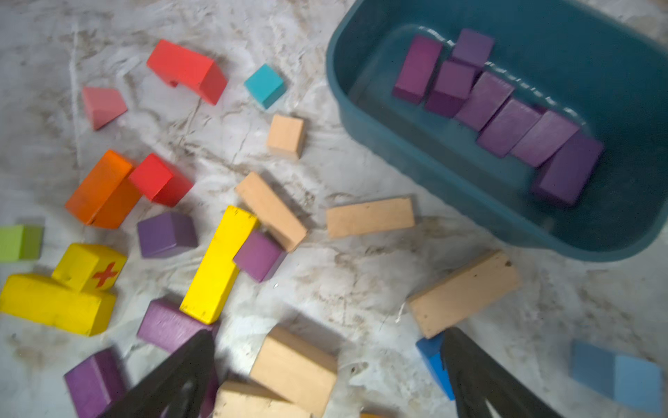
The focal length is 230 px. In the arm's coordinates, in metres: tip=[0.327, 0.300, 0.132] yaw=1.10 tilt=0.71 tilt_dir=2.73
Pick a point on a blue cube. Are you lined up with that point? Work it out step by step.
Blue cube: pixel (431, 358)
Spot straight below the gripper: (337, 303)
Error right in the picture ≈ 0.068 m
Error up in the picture ≈ -0.030 m
Picture right, in the arm's axes = (cos(yaw), sin(yaw)) = (cos(1.10), sin(1.10)) = (0.454, 0.891)
Picture up, in the arm's axes = (-sin(yaw), cos(yaw)) = (-0.891, 0.454)
Move = error right × picture right + error up × picture up = 0.068 × (0.454, 0.891) + (-0.030) × (-0.891, 0.454) = (0.058, 0.047) m
Goal = tip + move = (0.327, 0.300) + (0.058, 0.047) = (0.385, 0.347) m
Length of the move = √(0.058² + 0.047²) = 0.075 m
Lined up (within 0.02 m)? 0.075 ≥ 0.02, so no
